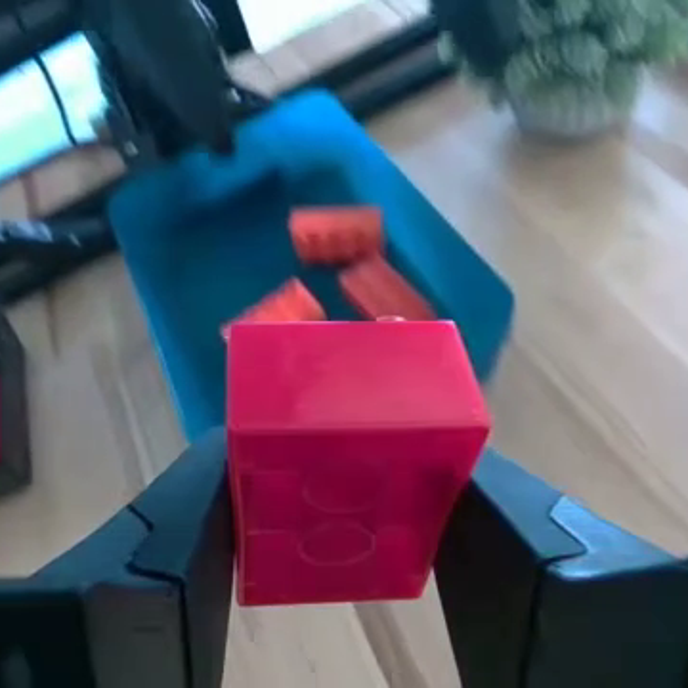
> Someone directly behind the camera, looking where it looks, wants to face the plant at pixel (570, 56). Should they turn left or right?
right
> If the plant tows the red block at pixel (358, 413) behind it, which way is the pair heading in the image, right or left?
right
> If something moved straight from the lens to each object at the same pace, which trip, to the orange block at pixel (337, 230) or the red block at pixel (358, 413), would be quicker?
the red block
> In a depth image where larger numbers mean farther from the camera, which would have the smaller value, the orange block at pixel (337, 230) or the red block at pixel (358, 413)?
the red block
